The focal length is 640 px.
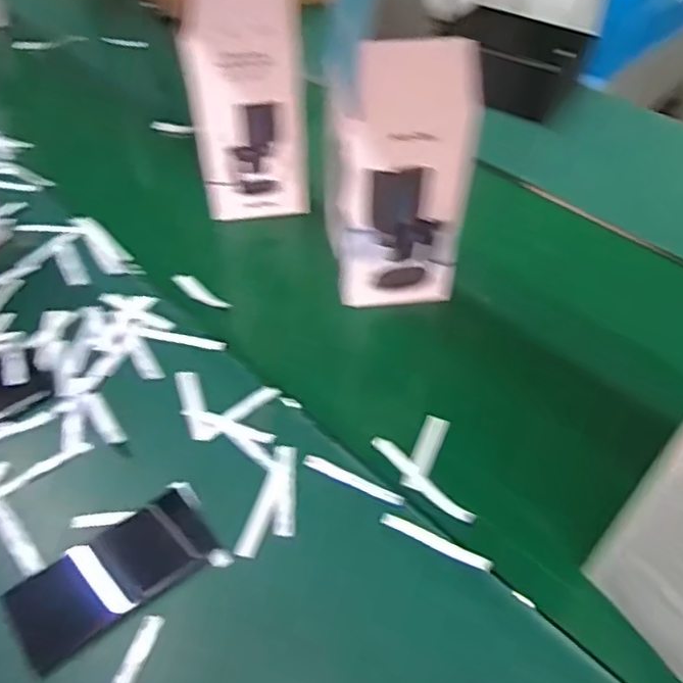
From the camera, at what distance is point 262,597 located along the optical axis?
21.23 inches

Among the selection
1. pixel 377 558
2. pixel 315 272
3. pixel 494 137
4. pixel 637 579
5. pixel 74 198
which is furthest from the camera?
pixel 74 198

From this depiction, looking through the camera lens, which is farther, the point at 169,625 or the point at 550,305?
the point at 550,305

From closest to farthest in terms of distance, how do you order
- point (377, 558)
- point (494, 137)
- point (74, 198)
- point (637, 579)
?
point (637, 579), point (377, 558), point (494, 137), point (74, 198)

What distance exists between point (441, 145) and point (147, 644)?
1.662 feet

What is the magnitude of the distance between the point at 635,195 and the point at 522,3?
0.656 metres

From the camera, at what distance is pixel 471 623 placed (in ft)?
1.721

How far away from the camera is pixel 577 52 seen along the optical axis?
1093mm

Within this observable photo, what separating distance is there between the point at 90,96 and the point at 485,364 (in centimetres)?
142.8

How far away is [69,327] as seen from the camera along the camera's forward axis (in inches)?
28.74

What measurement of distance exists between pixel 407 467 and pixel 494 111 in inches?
28.13

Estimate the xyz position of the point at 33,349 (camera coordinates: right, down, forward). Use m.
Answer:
(-0.330, 0.010, 0.697)

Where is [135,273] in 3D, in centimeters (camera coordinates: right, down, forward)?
(-25.2, -8.3, 79.6)

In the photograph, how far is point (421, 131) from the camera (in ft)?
2.005

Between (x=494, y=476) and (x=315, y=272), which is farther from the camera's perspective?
(x=315, y=272)

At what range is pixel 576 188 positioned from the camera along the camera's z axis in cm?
105.0

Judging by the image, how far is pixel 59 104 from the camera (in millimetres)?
1662

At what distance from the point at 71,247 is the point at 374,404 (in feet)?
1.416

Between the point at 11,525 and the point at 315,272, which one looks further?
the point at 315,272

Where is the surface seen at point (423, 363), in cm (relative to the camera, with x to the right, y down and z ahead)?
(10.4, 2.9, 81.4)

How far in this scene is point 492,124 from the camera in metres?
1.083

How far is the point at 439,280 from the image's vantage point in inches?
29.20

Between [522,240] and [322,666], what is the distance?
1.648 feet
